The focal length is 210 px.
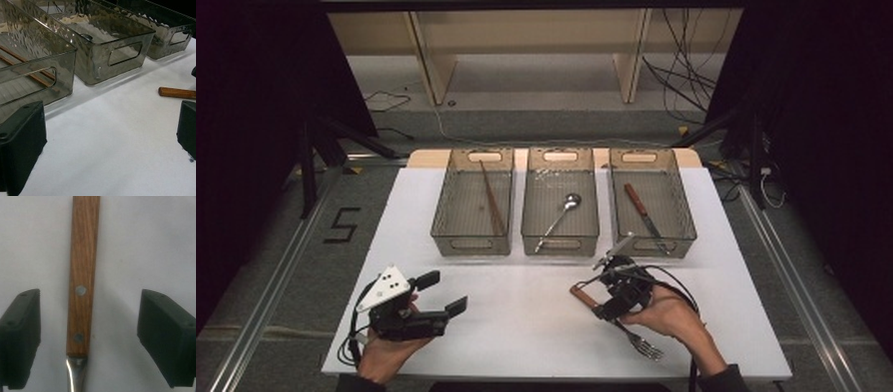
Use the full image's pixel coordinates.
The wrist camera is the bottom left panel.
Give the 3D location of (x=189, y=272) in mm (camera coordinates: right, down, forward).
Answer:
(55, -13, 135)

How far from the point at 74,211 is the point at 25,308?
2.94 inches

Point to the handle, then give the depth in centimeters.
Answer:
(83,271), 12.2 centimeters

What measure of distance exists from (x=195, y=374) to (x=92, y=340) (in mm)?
67

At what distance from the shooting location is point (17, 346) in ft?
0.214

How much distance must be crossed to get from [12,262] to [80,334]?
65mm

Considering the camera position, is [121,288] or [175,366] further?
[121,288]

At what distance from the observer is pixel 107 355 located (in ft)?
0.433

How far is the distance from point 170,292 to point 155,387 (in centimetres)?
5.8

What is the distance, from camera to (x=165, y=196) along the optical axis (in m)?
0.136

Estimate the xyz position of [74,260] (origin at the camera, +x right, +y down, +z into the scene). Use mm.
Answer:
(-14, -20, 122)

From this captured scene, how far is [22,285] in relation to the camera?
0.132 metres

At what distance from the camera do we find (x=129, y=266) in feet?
0.440

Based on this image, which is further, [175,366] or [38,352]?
[38,352]

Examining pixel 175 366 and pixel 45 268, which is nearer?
pixel 175 366

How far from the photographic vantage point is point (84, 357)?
121mm

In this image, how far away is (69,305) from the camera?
121 millimetres

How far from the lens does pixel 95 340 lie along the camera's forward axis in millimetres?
132
